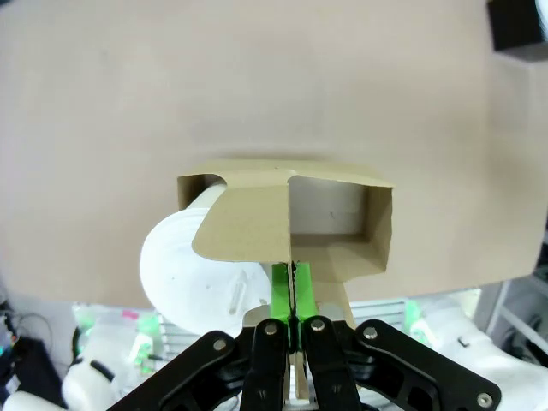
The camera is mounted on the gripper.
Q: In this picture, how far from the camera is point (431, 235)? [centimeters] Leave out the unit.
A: 50.4
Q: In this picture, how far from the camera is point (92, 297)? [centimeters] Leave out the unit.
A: 49.7
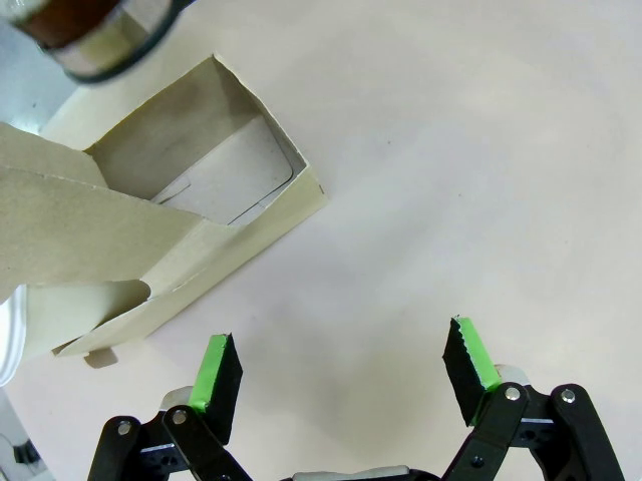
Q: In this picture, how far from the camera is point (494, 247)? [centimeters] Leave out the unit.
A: 22.6
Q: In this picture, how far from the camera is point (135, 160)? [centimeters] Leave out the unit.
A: 20.7
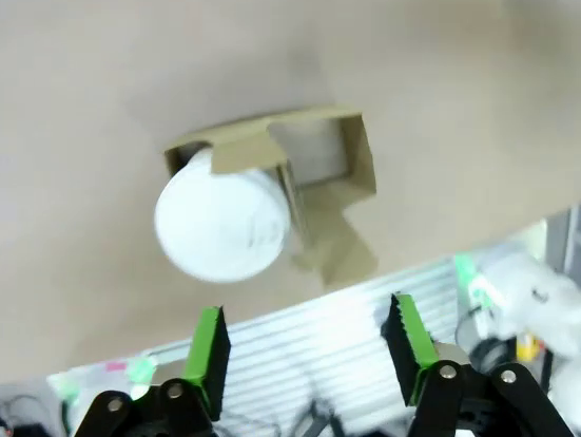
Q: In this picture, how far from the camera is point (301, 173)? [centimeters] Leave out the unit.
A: 43.1
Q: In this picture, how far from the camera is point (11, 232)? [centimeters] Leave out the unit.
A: 39.0
